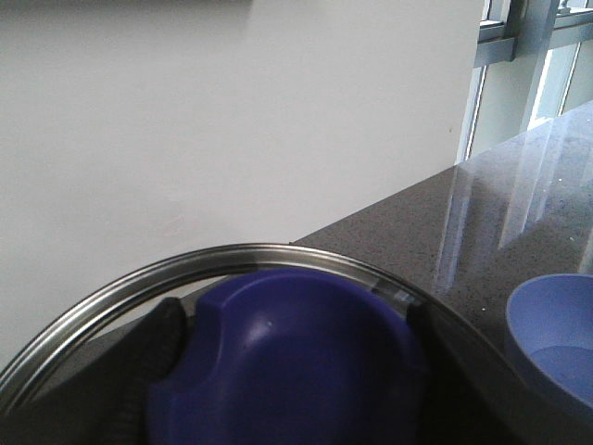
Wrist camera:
> From the camera, how far is the surface at (410, 293)?
1: 10.2 centimetres 2: 5.1 centimetres 3: 20.2 centimetres 4: 2.6 centimetres
3
> From the camera, how far is the surface at (534, 292)?
1: 51.0 centimetres 2: 36.4 centimetres
2
> From the camera, how far is the surface at (217, 123)?
1: 15.2 centimetres 2: 24.5 centimetres 3: 39.5 centimetres
3
> From the camera, how far is the surface at (213, 150)?
1: 40.3 centimetres 2: 26.2 centimetres
1
> From the camera, how far is the surface at (527, 327)?
1: 17.5 centimetres 2: 36.4 centimetres
2
> From the camera, how far is the surface at (354, 394)?
1: 9.6 centimetres 2: 19.3 centimetres
1
